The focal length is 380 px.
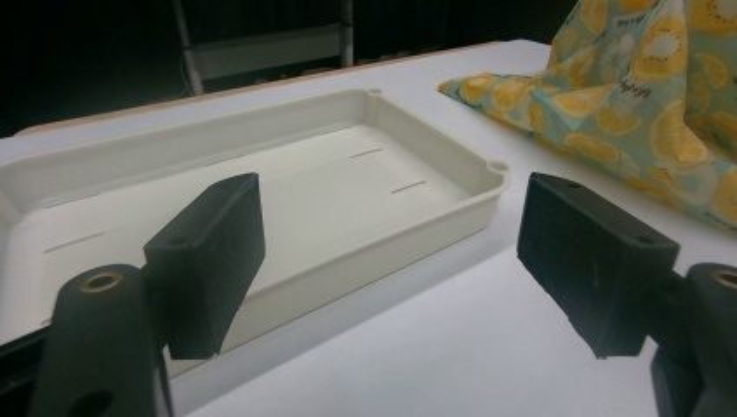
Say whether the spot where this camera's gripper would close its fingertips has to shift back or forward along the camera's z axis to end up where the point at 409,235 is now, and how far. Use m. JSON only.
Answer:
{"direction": "forward", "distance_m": 0.120}

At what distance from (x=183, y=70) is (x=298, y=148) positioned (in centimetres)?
163.9

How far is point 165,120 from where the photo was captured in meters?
0.407

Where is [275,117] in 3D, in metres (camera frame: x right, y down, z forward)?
(-0.087, -0.086, 0.354)

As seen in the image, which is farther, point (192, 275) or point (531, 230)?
point (531, 230)

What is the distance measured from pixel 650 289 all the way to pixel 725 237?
29.7 centimetres

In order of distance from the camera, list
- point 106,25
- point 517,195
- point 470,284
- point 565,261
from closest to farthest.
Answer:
point 565,261
point 470,284
point 517,195
point 106,25

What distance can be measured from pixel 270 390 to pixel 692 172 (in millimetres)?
320

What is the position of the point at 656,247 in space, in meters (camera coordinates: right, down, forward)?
(0.054, 0.007, 0.071)

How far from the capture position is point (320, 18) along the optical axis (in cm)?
216.4

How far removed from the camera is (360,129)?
39.4 centimetres

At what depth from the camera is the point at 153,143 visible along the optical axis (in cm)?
30.8

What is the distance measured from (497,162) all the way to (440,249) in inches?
3.17

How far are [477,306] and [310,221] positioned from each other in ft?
0.429

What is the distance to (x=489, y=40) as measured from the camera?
1.576 m

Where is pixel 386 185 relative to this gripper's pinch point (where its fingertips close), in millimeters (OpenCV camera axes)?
(11, -15, 210)

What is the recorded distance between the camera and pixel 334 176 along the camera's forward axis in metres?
0.327

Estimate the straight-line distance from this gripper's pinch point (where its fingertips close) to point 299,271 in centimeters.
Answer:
10.1

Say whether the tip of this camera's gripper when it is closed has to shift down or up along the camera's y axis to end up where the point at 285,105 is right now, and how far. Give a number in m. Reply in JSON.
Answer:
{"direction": "up", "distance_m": 0.093}

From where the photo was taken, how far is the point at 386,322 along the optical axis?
215mm

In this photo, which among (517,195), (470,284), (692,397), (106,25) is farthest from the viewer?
(106,25)

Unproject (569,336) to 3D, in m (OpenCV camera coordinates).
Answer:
(0.113, 0.072, 0.211)

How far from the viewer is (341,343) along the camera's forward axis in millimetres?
204

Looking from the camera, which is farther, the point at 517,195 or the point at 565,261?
the point at 517,195

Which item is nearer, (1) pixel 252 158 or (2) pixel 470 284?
(2) pixel 470 284

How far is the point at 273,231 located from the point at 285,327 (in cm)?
8.1

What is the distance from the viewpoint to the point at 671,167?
0.916 ft
